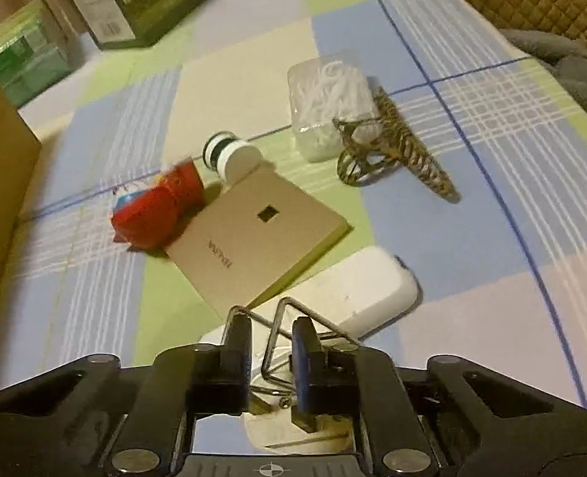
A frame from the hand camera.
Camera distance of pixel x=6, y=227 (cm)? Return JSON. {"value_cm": 37.4}
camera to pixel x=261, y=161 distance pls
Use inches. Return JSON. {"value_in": 12.5}
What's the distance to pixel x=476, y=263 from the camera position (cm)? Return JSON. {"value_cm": 23.0}
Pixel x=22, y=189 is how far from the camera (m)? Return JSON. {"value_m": 0.417}
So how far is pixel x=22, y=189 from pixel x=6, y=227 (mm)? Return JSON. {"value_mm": 60}
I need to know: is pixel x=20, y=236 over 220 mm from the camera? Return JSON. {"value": true}
